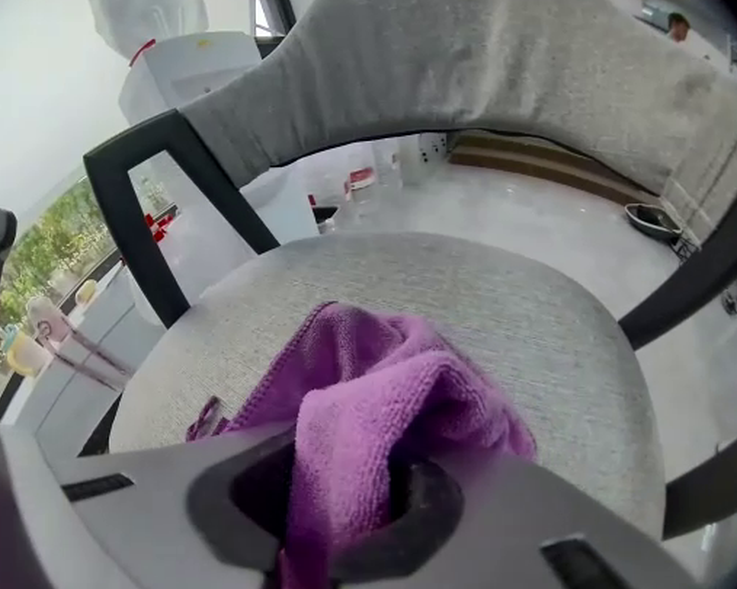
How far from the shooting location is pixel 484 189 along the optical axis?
4.553 feet

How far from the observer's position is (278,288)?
0.20 metres

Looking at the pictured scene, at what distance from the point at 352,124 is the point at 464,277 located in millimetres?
235

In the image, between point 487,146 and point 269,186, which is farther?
point 487,146

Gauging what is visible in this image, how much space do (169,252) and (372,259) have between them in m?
0.46

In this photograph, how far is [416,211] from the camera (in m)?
1.22

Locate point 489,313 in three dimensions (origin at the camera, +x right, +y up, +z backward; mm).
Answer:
(89, -13, -155)

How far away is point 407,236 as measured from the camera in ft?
0.82

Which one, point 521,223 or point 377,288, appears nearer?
point 377,288

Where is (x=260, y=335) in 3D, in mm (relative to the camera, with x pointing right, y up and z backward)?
(-84, -32, -158)

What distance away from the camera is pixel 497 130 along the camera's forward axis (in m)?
0.21

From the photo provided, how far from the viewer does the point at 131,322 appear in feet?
1.66

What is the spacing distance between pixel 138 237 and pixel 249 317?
0.15 meters

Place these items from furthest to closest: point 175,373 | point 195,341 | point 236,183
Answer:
point 236,183
point 195,341
point 175,373

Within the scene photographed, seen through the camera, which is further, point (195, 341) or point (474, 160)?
point (474, 160)

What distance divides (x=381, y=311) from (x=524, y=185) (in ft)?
6.21

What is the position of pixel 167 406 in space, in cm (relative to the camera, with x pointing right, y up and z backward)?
(-15.2, -8.6, -11.4)

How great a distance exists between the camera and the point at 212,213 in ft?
1.51

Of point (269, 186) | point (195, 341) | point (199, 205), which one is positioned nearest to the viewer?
point (195, 341)

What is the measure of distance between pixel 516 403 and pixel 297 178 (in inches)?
29.31

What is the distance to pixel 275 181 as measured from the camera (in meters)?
0.54

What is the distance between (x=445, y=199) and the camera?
130.9 cm

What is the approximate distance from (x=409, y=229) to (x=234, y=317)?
1044 millimetres
